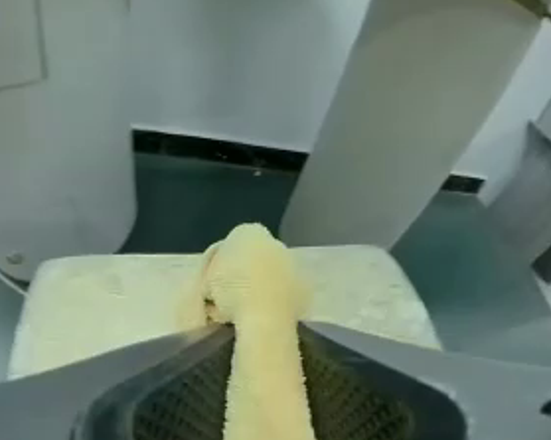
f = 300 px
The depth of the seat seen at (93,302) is 198 mm.
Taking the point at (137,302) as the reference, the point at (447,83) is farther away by 171 mm.
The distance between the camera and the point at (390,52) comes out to 395 mm.
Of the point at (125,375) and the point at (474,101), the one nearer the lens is the point at (125,375).
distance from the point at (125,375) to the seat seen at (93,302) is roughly 166 mm
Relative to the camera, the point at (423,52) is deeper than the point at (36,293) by 171 mm.
